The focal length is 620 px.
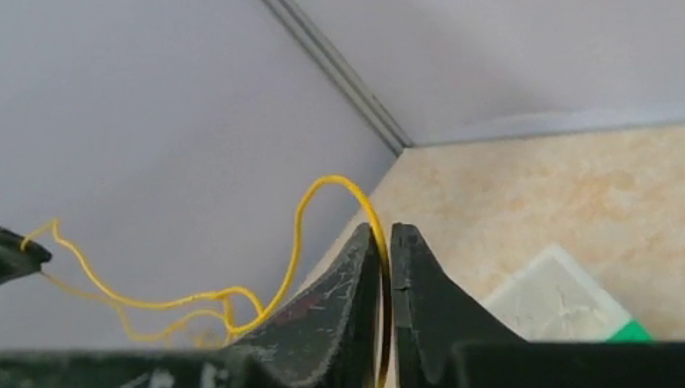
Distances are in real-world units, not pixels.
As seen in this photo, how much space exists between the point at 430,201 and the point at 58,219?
19.37 inches

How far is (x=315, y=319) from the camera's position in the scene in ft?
0.291

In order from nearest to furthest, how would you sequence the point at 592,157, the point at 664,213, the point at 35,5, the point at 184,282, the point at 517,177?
the point at 664,213, the point at 592,157, the point at 517,177, the point at 35,5, the point at 184,282

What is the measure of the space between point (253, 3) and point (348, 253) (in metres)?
0.918

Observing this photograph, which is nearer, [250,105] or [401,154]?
[250,105]

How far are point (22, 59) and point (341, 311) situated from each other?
85.3cm

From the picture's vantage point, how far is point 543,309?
20.92 inches

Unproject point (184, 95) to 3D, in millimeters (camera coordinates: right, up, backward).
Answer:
(-228, 144, -923)

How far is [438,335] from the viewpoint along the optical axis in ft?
0.267

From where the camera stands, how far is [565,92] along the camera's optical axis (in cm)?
75.8

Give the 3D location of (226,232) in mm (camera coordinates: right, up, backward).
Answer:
(-171, -55, -954)

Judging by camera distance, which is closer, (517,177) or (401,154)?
(517,177)

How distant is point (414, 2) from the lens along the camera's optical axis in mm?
806

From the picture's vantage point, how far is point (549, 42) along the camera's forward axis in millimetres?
708

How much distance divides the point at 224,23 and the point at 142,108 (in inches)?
7.09

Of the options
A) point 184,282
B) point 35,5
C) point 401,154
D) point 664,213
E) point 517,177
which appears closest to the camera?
point 664,213

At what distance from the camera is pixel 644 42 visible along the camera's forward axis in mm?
621

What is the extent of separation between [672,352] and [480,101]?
0.884 metres

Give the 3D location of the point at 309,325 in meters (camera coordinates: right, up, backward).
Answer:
(-0.004, -0.018, -0.086)

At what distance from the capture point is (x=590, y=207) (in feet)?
2.104

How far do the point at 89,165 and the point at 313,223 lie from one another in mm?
343

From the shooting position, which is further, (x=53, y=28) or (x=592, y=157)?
(x=53, y=28)

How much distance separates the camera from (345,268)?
0.366 feet
